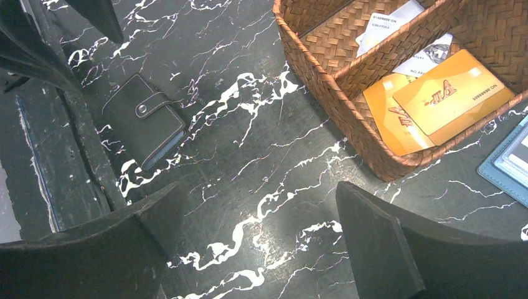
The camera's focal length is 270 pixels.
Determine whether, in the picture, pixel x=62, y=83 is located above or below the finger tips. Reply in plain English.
Pixel x=62, y=83 appears above the finger tips in the picture.
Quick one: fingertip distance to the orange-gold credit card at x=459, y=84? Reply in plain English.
Right now, the orange-gold credit card at x=459, y=84 is 24.0 cm from the gripper tips.
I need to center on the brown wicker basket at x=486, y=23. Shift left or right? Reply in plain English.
Horizontally, the brown wicker basket is offset from the gripper to the right.
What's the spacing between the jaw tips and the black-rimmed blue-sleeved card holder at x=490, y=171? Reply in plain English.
The gap from the gripper tips to the black-rimmed blue-sleeved card holder at x=490, y=171 is around 22.9 cm.
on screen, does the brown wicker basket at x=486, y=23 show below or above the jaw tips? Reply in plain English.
The brown wicker basket at x=486, y=23 appears above the jaw tips in the shot.
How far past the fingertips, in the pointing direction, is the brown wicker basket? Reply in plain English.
Only counting the approach direction, the brown wicker basket is forward of the fingertip plane by 15.6 cm.
